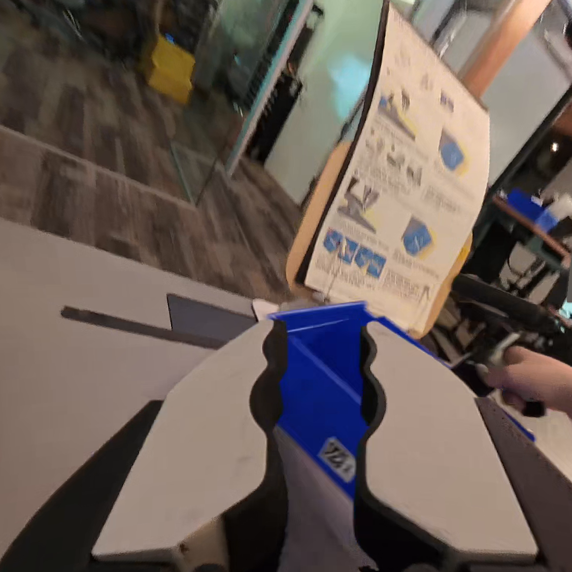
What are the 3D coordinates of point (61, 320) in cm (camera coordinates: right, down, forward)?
(-26.3, 5.1, 51.7)

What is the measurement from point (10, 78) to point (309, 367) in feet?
12.213

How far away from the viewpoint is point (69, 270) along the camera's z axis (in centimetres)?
60.5

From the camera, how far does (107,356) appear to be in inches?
19.84

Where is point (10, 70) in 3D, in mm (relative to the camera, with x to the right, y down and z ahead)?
(-1902, -1437, 3425)

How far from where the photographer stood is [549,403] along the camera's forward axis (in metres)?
0.413

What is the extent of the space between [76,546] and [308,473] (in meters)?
0.490

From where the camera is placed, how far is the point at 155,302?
645mm

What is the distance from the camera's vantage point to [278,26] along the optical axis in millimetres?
4302

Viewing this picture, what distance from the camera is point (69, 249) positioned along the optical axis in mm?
644

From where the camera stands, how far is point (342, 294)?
650 millimetres

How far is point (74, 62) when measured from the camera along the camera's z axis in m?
4.593

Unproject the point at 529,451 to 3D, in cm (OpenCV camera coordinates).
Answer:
(4.8, 3.3, 7.1)

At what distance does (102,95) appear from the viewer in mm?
4211
